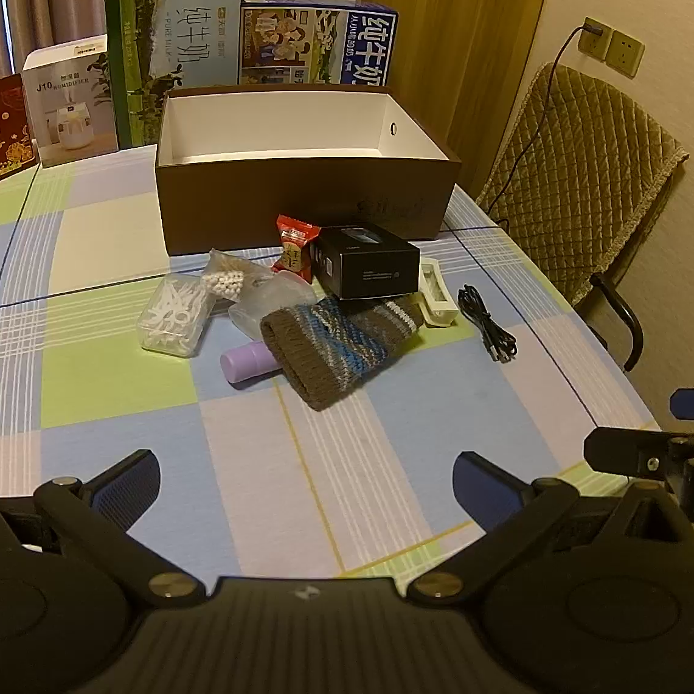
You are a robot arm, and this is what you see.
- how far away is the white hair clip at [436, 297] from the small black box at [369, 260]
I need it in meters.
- Approx. 0.108 meters
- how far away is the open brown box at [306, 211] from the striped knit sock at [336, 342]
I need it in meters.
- Approx. 0.176 meters
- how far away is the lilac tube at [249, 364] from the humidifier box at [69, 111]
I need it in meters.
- Approx. 0.510 meters
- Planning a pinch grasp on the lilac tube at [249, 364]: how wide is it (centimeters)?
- Approx. 3.3 centimeters
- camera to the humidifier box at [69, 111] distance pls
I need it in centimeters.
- Approx. 55.6 centimeters
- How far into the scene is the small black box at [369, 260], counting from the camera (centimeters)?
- Approx. 41.3 centimeters
